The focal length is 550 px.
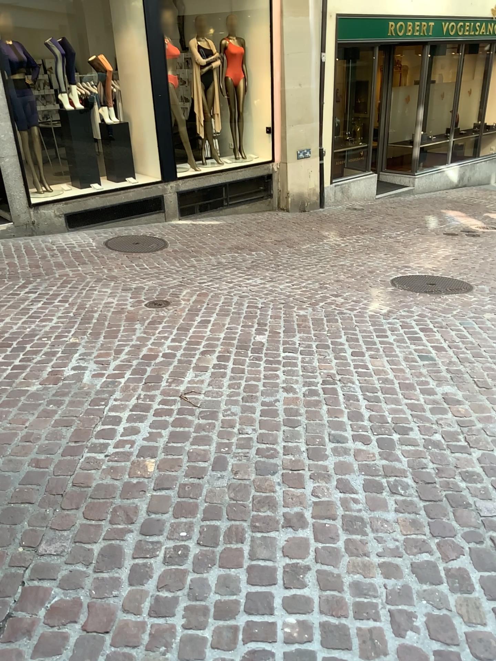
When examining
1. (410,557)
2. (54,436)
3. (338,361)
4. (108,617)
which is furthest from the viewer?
(338,361)

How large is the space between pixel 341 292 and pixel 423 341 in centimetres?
111

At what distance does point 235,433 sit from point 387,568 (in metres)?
0.94

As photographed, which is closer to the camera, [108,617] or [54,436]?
[108,617]

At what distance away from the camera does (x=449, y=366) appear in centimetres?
322

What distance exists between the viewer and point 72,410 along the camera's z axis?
270 cm

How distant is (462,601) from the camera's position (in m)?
1.71

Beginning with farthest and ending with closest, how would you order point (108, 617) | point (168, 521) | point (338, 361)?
1. point (338, 361)
2. point (168, 521)
3. point (108, 617)

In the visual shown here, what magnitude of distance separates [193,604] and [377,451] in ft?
3.52

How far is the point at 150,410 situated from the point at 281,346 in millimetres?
1074

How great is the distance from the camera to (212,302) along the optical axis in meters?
4.28

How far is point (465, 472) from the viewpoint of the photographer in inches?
90.3

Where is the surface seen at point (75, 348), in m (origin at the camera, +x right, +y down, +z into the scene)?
(-1.07, 0.12, 3.39)

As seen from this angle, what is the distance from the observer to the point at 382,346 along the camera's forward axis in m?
3.51

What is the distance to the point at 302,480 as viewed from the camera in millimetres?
2240

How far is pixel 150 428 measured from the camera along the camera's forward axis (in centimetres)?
257

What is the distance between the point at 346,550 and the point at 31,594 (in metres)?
1.05

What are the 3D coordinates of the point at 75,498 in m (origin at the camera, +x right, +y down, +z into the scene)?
(-0.68, 0.66, 2.13)

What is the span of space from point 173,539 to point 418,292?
3279 millimetres

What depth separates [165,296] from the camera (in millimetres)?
4391

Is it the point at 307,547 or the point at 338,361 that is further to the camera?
the point at 338,361

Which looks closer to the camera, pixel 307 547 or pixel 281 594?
pixel 281 594

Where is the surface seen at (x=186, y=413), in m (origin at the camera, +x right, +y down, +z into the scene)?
(-0.31, 0.42, 2.70)
